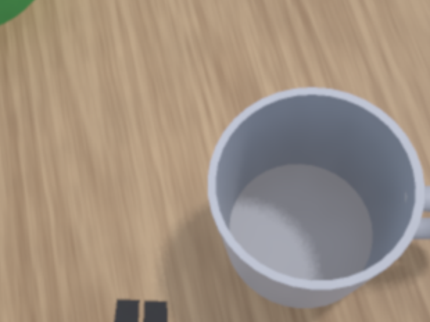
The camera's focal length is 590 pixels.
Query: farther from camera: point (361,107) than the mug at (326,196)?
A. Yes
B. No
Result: B
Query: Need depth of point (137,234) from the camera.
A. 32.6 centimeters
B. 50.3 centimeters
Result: A
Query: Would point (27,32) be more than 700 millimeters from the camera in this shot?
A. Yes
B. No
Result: B
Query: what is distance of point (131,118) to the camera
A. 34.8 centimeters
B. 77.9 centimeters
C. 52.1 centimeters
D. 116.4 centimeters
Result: A
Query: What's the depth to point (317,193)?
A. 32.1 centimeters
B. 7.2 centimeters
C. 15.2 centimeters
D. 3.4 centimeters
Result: A
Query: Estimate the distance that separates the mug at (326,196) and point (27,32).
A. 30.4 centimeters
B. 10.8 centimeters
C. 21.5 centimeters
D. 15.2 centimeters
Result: C
